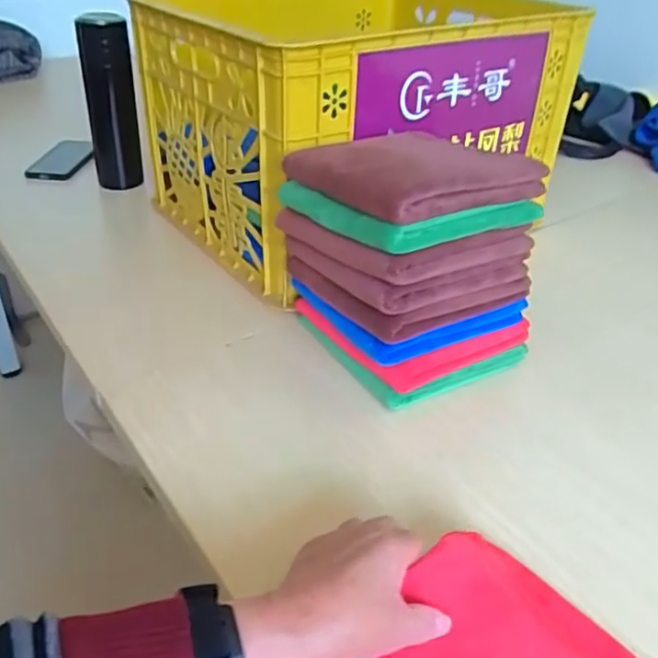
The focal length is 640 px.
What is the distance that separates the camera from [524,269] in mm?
604

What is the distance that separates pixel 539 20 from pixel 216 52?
40.5 centimetres

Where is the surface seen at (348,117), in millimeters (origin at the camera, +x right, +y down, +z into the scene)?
(20, -218, 657)

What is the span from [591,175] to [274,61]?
2.753 feet

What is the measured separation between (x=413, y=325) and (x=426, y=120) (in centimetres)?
29.2

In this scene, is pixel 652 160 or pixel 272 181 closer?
pixel 272 181

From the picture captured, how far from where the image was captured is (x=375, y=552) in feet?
1.227

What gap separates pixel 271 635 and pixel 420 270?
0.996 ft

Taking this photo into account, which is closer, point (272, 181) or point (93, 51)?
point (272, 181)

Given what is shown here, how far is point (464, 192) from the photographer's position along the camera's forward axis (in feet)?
1.661

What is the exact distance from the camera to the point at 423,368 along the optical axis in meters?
0.584

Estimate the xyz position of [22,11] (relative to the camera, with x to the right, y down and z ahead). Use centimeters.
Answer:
(-97.7, -101.3, 199.1)

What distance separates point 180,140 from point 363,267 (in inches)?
16.01

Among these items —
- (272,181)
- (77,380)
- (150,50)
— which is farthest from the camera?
(77,380)

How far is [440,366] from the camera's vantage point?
1.946 feet

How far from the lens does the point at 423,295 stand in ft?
1.785

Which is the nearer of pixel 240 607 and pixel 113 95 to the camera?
pixel 240 607

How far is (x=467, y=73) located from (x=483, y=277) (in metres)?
0.290

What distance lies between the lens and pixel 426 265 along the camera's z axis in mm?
529

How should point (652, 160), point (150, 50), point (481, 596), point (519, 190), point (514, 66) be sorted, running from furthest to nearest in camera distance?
1. point (652, 160)
2. point (150, 50)
3. point (514, 66)
4. point (519, 190)
5. point (481, 596)

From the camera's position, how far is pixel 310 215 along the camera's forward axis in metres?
0.582

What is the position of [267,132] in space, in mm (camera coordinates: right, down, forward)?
(-63, -201, 652)

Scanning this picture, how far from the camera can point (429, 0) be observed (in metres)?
1.094
